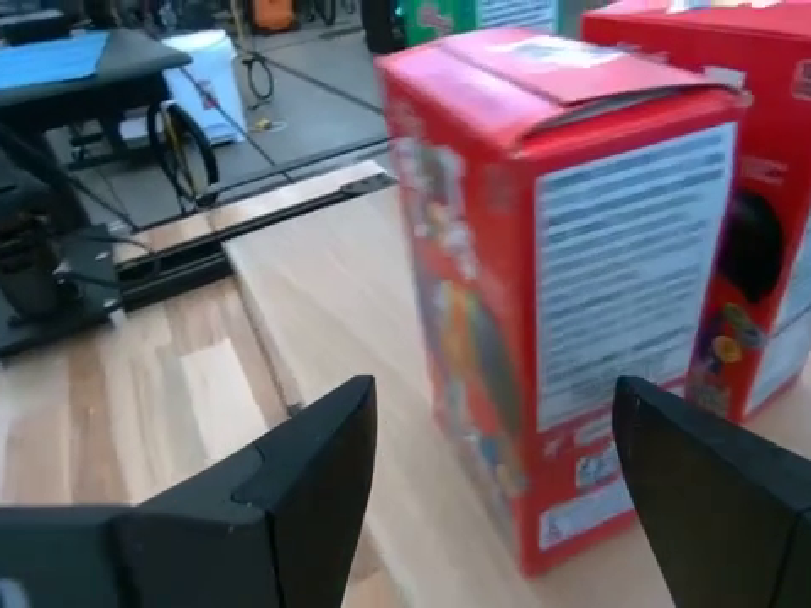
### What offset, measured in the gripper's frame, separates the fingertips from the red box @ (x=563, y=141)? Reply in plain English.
Estimate: 0.7 cm right, 5.0 cm up and 1.1 cm back.

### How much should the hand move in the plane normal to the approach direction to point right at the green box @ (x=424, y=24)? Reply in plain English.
In the gripper's own frame, pointing the fingers straight at the green box @ (x=424, y=24) calls for a shift of 2.0 cm left and 9.0 cm up.

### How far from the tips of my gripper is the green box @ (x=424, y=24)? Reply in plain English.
The green box @ (x=424, y=24) is 20.9 cm away.

